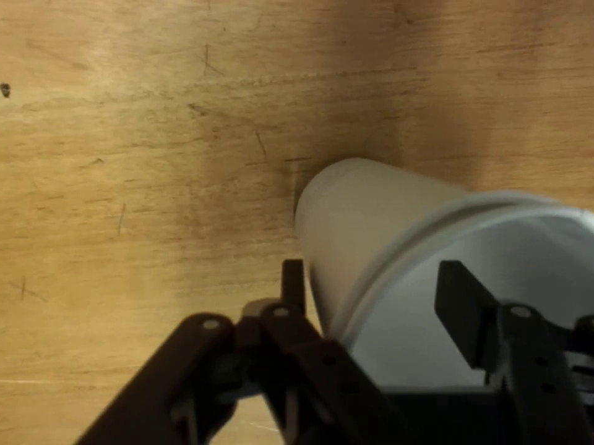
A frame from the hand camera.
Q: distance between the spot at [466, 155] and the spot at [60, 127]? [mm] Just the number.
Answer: 190
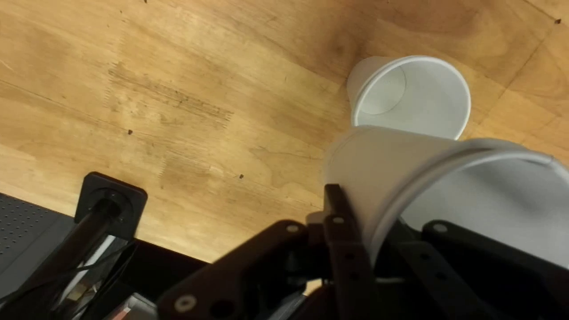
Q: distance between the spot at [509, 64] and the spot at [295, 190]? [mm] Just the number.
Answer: 275
